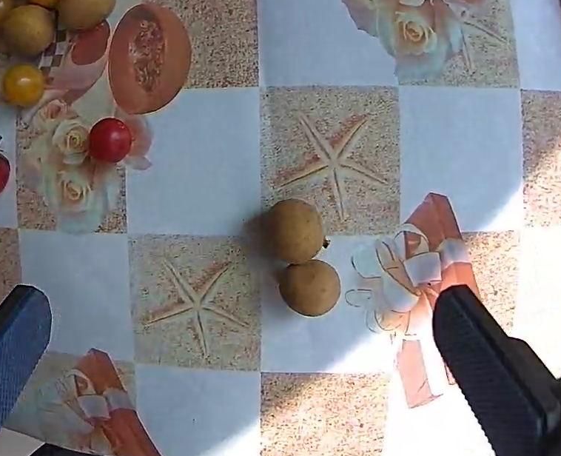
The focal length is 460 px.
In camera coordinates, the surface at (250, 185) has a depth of 20.1 centimeters.
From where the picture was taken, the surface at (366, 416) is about 21.2 centimeters away.
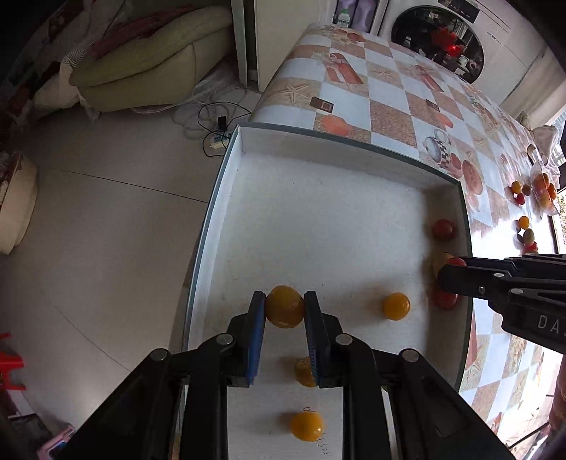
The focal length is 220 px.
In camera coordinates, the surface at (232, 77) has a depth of 97.8 centimeters.
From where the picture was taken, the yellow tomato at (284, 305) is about 11.2 centimeters away.
